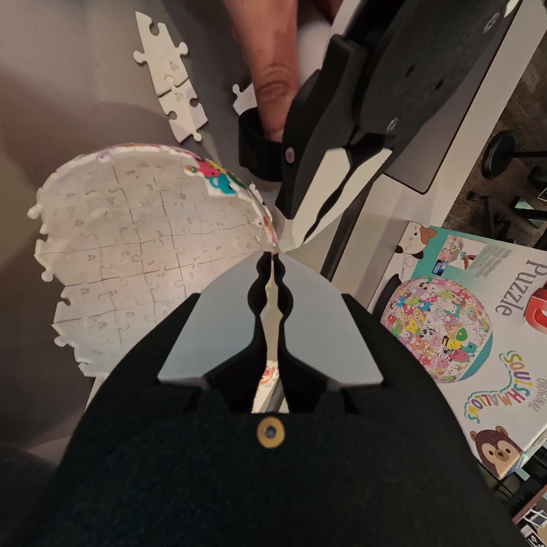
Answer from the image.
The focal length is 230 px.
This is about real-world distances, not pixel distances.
(1) How far off is the spot at pixel x=22, y=395 from the spot at pixel x=69, y=4? No need to be exact.
Solution: 11 inches
(2) Which is further into the scene, the spot at pixel x=250, y=20 or the spot at pixel x=192, y=253?
Solution: The spot at pixel x=192, y=253
(3) Distance from camera to the spot at pixel x=433, y=68: does it exceed 6 inches?
Solution: No
